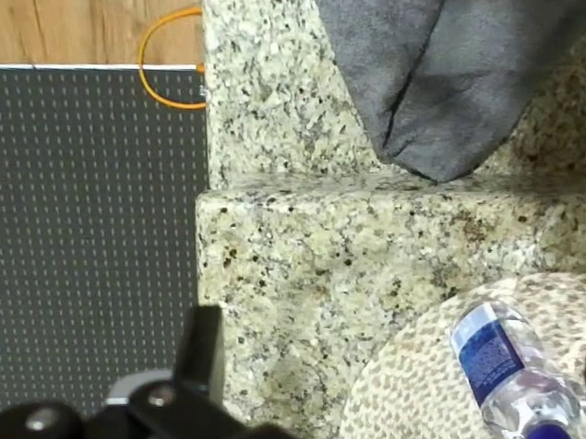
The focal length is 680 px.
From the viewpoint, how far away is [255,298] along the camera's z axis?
0.612 m

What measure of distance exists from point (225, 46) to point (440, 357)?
355 mm

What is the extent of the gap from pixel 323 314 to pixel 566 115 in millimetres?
310

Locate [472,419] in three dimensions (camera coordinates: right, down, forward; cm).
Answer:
(17.2, 19.2, 64.1)

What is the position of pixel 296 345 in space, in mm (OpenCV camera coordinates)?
(3, 119, 629)

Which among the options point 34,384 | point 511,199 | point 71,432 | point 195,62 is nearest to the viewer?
point 71,432

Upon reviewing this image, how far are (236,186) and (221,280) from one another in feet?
0.291

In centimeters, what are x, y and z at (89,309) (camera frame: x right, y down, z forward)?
(-51.6, 22.8, 169.6)

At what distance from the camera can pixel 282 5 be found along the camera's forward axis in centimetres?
63.7

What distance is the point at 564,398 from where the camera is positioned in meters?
0.473

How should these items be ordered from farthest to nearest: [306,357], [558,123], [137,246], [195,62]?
[137,246]
[195,62]
[558,123]
[306,357]

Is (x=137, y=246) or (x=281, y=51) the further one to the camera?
(x=137, y=246)

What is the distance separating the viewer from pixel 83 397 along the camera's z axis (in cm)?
178.5

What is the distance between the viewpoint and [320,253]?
0.597m

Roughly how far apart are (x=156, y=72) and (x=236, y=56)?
89.9cm

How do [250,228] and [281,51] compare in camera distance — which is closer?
[250,228]

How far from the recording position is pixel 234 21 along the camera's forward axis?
0.642 meters

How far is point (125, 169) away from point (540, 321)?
3.813 ft

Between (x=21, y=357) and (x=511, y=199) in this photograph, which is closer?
(x=511, y=199)

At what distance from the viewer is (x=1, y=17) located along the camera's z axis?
1454 millimetres

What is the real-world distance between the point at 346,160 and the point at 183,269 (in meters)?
1.044

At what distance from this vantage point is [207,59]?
2.143ft

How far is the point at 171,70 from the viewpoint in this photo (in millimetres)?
1500
